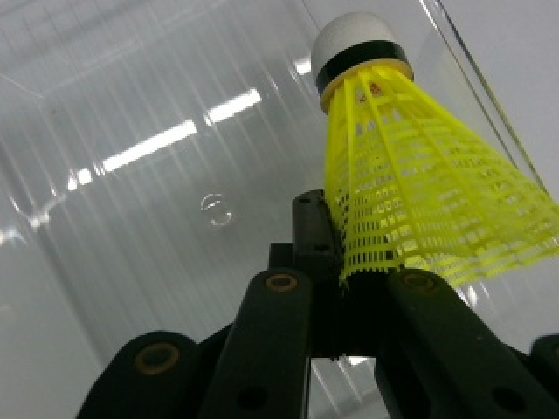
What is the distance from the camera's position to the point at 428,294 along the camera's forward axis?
7.1 centimetres

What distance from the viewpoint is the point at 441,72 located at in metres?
0.164

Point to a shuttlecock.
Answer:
(435, 187)

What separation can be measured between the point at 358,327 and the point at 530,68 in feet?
0.502

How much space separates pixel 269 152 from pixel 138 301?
0.085m

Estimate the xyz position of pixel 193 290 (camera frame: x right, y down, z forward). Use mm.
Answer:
(-37, 35, 163)

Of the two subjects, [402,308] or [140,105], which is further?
[140,105]

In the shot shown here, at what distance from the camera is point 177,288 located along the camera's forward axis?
0.163 m

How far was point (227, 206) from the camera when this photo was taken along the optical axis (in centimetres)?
16.4

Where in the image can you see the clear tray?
[96,131]

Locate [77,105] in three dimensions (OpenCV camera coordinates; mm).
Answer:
(-87, -45, 166)

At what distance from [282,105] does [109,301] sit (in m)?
0.112

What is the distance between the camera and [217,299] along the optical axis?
163 mm

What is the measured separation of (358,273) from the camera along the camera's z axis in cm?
8.0

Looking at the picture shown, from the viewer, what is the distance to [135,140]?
16.5 cm

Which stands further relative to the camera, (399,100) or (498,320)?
(498,320)

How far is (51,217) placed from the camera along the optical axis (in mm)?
165

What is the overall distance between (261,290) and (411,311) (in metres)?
0.028
